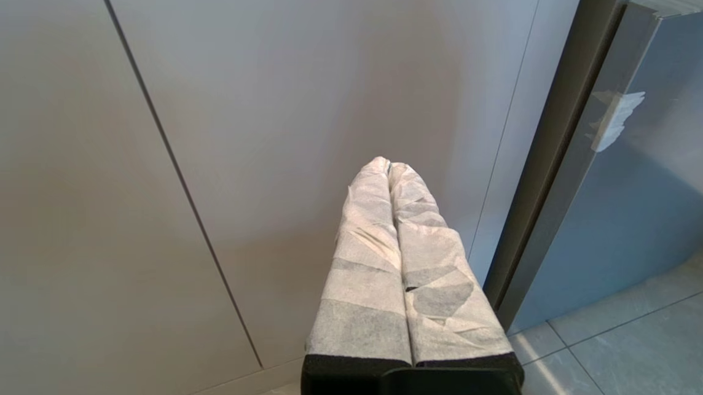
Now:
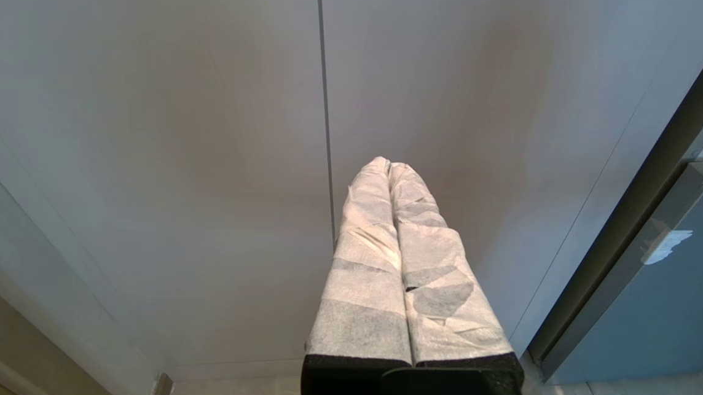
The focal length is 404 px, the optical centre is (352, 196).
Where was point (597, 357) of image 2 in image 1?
[555, 289]
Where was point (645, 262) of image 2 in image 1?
[595, 149]
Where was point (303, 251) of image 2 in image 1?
[152, 233]
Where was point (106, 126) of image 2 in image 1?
out of view
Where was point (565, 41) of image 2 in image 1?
out of view
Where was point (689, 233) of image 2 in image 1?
[640, 98]
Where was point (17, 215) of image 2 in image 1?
out of view
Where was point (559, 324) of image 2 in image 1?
[509, 262]
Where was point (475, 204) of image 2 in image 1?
[380, 112]
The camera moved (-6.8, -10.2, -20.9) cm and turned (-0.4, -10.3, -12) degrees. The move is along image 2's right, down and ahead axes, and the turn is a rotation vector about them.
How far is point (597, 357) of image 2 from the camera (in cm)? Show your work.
In image 1: (555, 289)
Lens distortion: small
With the camera's turn undone = (555, 289) rotated by (0.4, 10.3, 12) degrees = (627, 349)
Disparity in x = 627 - 597 = 30 px
Pixels from centre = 627 - 352 = 275 px
Depth = (focal length * move right - pixels from centre * move ahead) / disparity = (404 * (-6.8) - 275 * (-20.9)) / 30 = (-2747.2 - (-5747.5)) / 30 = 3000.3 / 30 = 100.0 cm
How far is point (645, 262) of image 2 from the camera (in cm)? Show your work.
In image 1: (595, 149)
Lens distortion: small
With the camera's turn undone = (595, 149) rotated by (0.4, 10.3, 12) degrees = (713, 207)
Disparity in x = 713 - 645 = 68 px
Pixels from centre = 713 - 352 = 361 px
Depth = (focal length * move right - pixels from centre * move ahead) / disparity = (404 * (-6.8) - 361 * (-20.9)) / 68 = (-2747.2 - (-7544.9)) / 68 = 4797.7 / 68 = 70.6 cm
